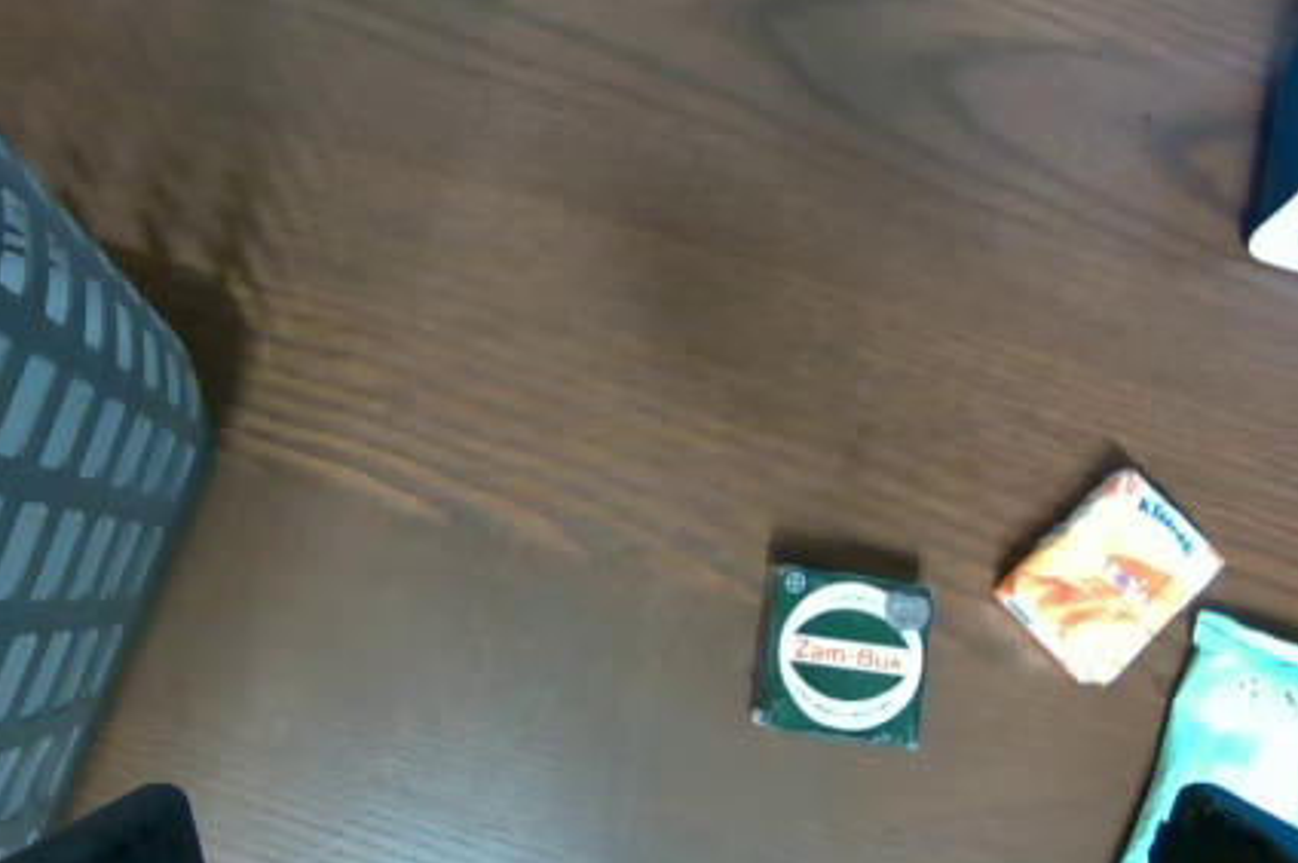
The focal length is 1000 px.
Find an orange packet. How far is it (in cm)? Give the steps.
Pixel: (1128, 564)
Endpoints: (1043, 645), (1178, 511)
Size in the image = √((1178 - 1043)² + (645 - 511)²) = 190 px
Actual size ≈ 7.6 cm
Depth = focal length × actual size / size in the image = 1000 × 7.6 / 190 = 40.0 cm
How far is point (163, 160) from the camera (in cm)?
42.4
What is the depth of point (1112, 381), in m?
0.43
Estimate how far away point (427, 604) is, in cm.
40.3
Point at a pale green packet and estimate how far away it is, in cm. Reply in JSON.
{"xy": [1278, 708], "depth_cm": 39.1}
